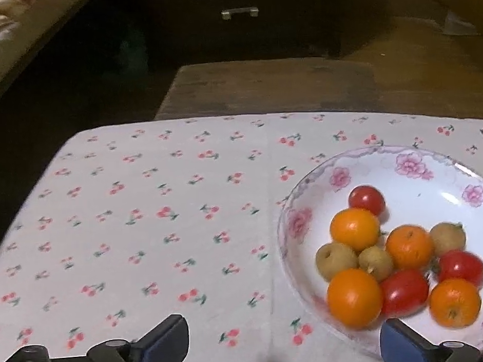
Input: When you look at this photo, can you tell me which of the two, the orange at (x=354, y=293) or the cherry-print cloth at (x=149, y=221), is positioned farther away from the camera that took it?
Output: The cherry-print cloth
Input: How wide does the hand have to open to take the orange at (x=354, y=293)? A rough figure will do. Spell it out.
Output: Four centimetres
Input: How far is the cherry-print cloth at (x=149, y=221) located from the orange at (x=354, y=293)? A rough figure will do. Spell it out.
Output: Eighteen centimetres
